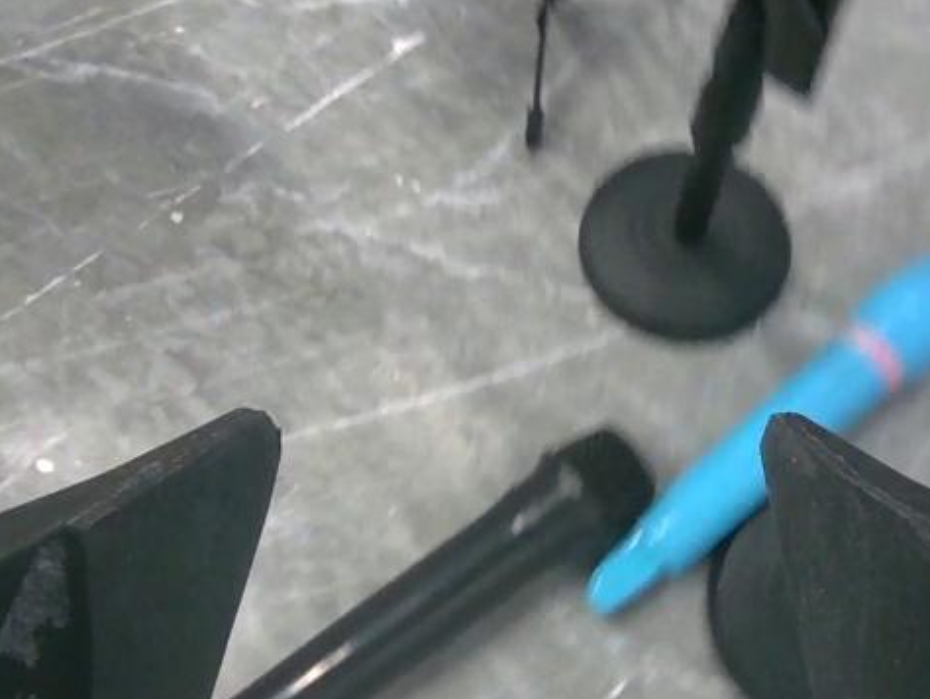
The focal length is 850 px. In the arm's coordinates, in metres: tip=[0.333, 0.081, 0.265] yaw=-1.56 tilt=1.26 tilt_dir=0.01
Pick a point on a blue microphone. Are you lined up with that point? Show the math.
Blue microphone: pixel (732, 476)
Where the gripper would land if lowered vertically: (533, 573)
Gap right in the image: about 0.087 m
Gap up in the image: about 0.041 m
Image right, in the arm's axes = (cos(yaw), sin(yaw)) = (cos(-1.56), sin(-1.56)) = (0.011, -1.000)
Image up, in the arm's axes = (-sin(yaw), cos(yaw)) = (1.000, 0.011)
Move = gap right * image right + gap up * image up = 0.087 * (0.011, -1.000) + 0.041 * (1.000, 0.011) = (0.042, -0.087) m
Target = tip + move = (0.333, 0.081) + (0.042, -0.087) = (0.375, -0.006) m
Distance to move = sqrt(0.042^2 + (-0.087)^2) = 0.097 m
Lined up (within 0.02 m)? 0.097 >= 0.02, so no
